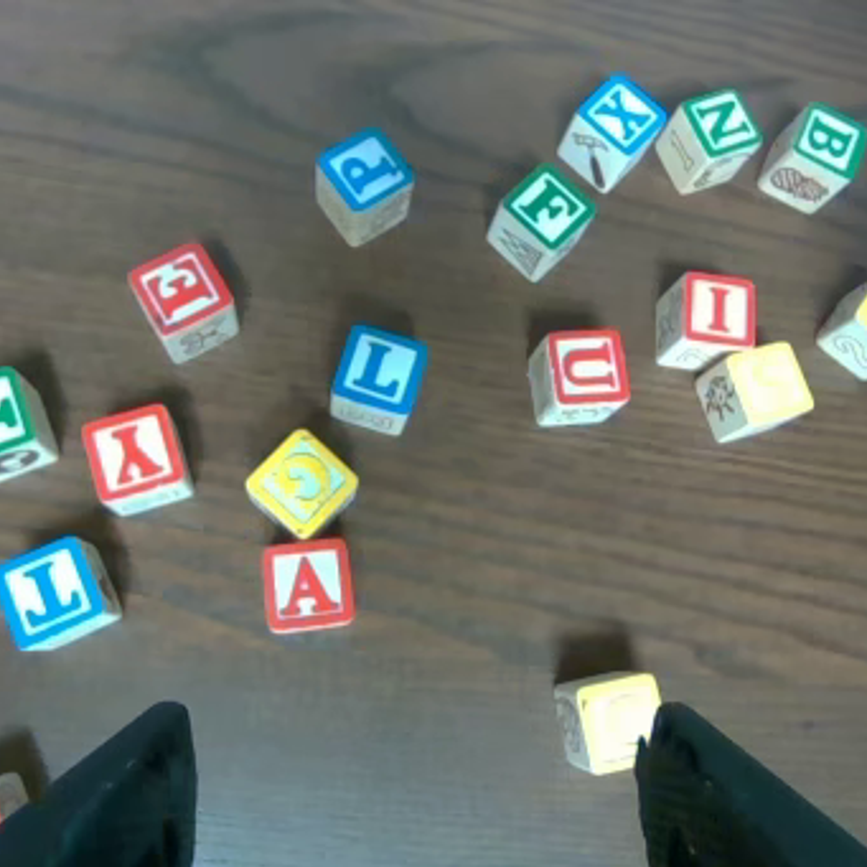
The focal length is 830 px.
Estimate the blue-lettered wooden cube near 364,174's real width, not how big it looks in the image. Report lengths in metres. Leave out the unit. 0.039
